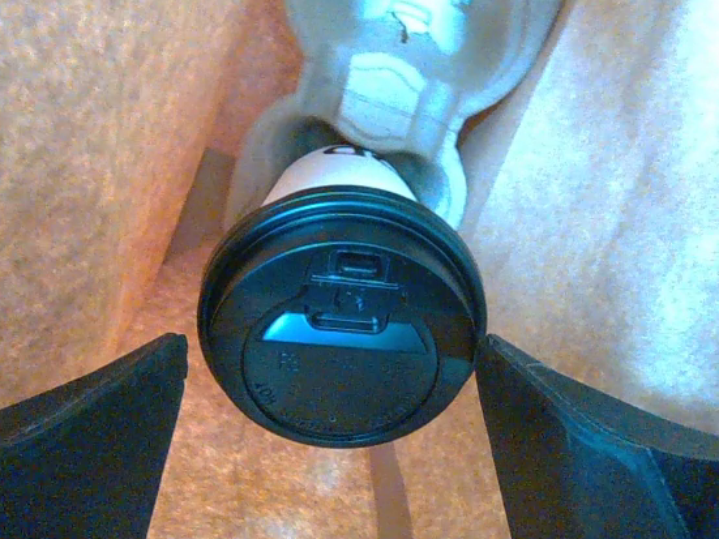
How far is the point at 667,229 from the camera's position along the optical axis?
214 mm

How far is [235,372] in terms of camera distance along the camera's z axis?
5.49 inches

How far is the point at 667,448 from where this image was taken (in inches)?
2.70

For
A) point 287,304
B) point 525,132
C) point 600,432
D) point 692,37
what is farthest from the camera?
point 525,132

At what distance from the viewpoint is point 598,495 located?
76mm

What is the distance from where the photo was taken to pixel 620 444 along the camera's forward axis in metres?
0.071

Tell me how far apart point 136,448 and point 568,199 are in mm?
203

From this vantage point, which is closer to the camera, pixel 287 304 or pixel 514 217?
pixel 287 304

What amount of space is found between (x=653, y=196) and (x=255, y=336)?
0.178 m

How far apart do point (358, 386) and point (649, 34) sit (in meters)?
0.183

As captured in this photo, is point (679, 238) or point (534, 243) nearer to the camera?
point (679, 238)

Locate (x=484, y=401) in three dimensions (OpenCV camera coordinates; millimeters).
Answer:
(35, 36, 140)

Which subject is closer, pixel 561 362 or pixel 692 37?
pixel 692 37

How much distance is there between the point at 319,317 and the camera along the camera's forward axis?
13.4 cm

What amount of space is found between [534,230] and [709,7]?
0.106 metres

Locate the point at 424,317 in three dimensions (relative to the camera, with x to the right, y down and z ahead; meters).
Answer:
(0.017, 0.013, 0.136)

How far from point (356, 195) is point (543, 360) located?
0.536 feet

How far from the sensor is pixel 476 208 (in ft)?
0.851

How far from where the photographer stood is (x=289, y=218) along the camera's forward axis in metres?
0.134

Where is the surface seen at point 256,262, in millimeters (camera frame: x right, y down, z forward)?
(-26, -2, 128)

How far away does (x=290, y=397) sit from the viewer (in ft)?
0.471

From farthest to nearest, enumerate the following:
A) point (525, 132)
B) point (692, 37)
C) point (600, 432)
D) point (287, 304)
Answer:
point (525, 132), point (692, 37), point (287, 304), point (600, 432)

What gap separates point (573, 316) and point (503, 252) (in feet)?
0.148
